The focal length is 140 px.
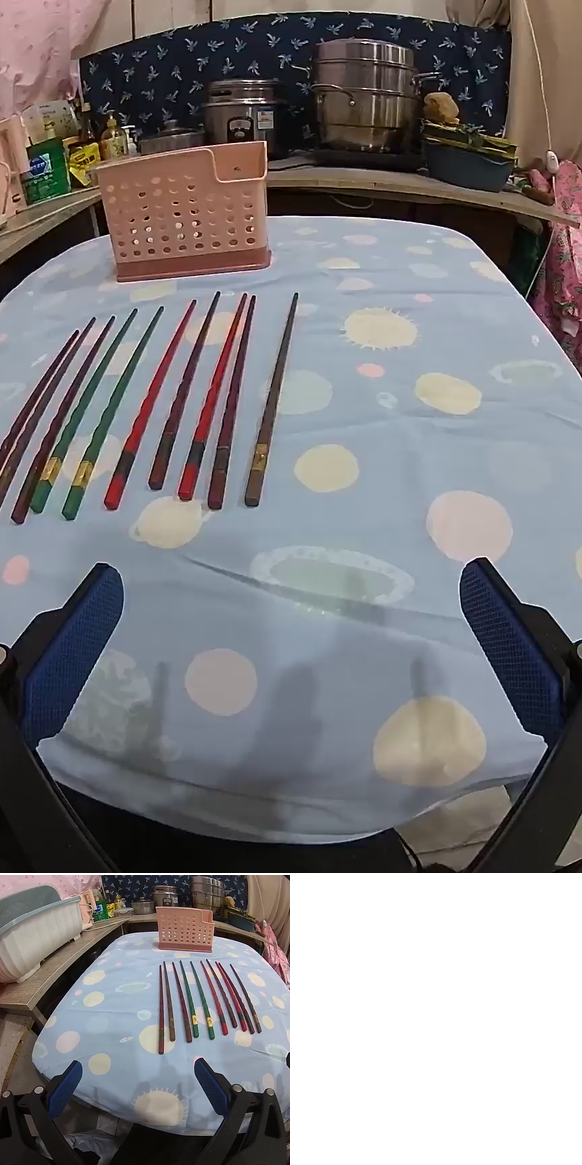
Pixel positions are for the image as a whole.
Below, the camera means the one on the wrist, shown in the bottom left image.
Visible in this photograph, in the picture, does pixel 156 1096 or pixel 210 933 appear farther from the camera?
pixel 210 933

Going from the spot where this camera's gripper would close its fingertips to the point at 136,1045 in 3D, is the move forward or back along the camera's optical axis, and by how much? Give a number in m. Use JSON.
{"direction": "forward", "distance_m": 0.068}

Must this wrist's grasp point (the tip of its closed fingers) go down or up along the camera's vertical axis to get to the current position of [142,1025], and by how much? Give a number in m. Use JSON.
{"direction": "up", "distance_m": 0.026}

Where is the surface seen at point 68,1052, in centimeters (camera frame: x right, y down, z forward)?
(-12.5, 5.3, 19.6)

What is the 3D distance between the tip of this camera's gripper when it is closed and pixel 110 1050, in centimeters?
7.8

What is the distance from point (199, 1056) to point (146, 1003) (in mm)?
132

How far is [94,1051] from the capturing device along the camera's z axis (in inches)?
7.67

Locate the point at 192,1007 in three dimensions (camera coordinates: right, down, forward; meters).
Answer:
(0.085, -0.022, 0.232)

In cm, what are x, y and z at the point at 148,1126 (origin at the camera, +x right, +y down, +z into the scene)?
(0.7, 14.0, 14.1)

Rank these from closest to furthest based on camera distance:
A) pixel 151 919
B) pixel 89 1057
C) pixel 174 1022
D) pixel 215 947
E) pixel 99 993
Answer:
pixel 89 1057
pixel 174 1022
pixel 99 993
pixel 215 947
pixel 151 919

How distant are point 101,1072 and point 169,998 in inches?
6.86

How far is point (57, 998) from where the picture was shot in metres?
0.588

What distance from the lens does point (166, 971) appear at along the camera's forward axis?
0.313 metres

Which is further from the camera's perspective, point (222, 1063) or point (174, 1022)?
point (174, 1022)

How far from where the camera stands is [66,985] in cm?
65.7

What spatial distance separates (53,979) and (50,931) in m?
0.191

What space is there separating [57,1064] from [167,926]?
0.447 m

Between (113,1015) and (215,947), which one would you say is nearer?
(113,1015)

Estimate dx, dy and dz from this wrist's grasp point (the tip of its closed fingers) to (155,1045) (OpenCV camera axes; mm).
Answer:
(23, 2, 66)

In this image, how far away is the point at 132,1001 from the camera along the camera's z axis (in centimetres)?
25.8

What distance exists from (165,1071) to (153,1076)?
0.053 feet

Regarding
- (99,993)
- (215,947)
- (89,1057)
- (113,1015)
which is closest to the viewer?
(89,1057)

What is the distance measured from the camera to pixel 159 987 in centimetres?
27.6

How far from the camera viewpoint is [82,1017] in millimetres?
244

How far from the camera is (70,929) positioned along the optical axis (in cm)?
36.0

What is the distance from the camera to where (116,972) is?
332 millimetres

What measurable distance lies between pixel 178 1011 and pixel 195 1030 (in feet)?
0.162
